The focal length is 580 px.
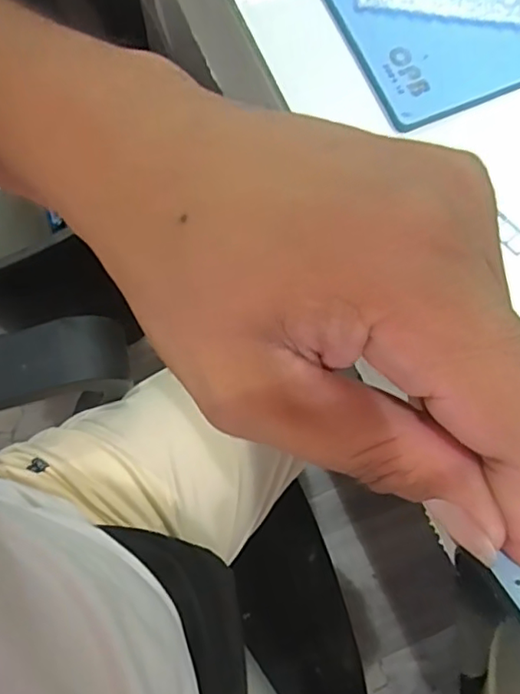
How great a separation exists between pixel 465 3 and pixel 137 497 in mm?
411

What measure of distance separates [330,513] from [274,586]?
1.675ft

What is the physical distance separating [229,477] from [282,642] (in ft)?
0.660

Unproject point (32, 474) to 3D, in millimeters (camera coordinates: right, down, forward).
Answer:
(-177, 100, 446)

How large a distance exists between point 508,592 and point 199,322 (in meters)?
0.088

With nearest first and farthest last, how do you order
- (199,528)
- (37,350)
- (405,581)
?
(37,350) < (199,528) < (405,581)

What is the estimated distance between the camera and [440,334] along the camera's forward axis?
103 millimetres

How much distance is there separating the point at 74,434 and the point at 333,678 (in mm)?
349

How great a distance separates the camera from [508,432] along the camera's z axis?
10.8 centimetres

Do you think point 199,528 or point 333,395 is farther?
point 199,528

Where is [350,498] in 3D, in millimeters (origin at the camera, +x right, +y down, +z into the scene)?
(171, 287, 1072)

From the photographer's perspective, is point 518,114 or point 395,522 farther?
point 395,522

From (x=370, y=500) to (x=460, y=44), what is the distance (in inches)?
32.73

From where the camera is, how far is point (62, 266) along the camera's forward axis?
0.660 metres

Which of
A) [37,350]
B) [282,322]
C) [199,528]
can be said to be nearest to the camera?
[282,322]

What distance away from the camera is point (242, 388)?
4.87 inches

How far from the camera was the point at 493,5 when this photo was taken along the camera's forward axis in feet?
1.248

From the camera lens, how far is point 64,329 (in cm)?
44.8

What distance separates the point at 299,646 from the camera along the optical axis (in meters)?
0.560

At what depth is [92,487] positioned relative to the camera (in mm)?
451

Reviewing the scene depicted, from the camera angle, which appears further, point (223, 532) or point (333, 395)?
point (223, 532)

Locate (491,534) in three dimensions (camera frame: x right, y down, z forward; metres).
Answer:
(0.050, 0.040, 0.122)

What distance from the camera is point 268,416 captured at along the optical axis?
12.5 cm
